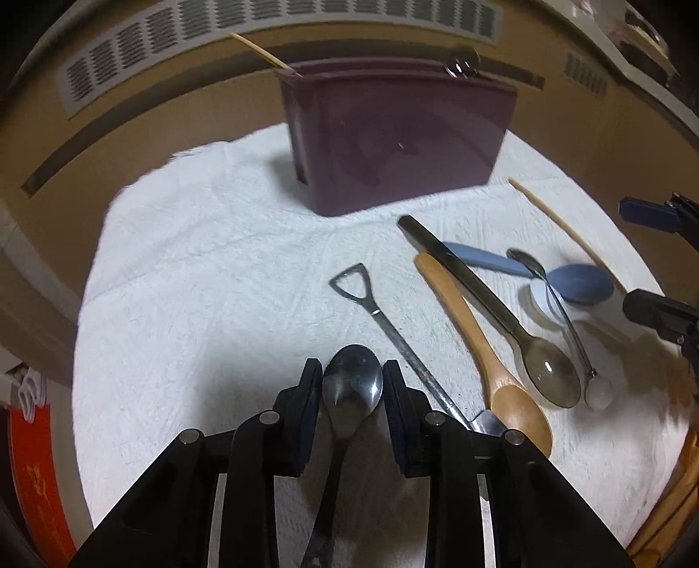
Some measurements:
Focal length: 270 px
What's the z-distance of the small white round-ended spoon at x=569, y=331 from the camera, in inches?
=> Estimated at 5.4 inches.
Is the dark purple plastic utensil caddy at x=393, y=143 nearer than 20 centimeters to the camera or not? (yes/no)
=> yes
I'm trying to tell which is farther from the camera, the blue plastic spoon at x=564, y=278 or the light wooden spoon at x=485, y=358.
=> The farther one is the blue plastic spoon.
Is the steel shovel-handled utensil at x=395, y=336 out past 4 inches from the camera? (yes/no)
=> yes
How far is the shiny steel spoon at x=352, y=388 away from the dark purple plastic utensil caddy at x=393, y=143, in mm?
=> About 149 millimeters, straight-line.
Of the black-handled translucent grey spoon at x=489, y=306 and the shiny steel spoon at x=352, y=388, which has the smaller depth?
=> Pretty sure it's the shiny steel spoon.
